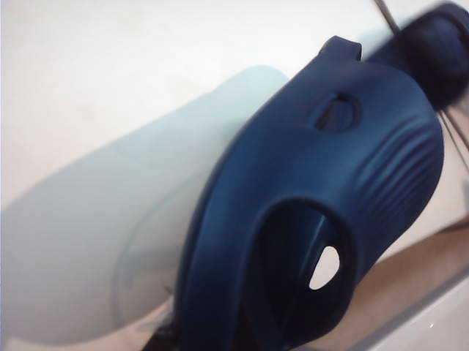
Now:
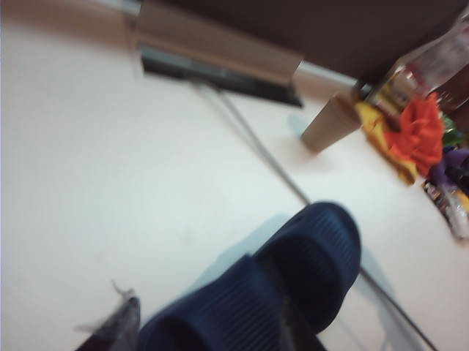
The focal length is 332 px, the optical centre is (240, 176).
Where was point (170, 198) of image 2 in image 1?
out of view
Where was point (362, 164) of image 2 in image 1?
out of view
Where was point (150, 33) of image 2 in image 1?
out of view
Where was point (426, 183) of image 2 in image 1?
out of view
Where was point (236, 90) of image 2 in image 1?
out of view
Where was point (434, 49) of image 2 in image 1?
out of view
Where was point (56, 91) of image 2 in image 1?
out of view
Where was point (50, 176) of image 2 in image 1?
out of view
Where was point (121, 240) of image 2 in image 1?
out of view
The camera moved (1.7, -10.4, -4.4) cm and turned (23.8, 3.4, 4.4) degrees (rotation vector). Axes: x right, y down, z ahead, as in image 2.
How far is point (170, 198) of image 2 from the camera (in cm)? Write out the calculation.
Match in image 1: out of view, so can't triangulate
Estimated depth ≈ 41.9 cm
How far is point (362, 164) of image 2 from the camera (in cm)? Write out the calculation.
Match in image 1: out of view, so can't triangulate
Estimated depth ≈ 74.8 cm
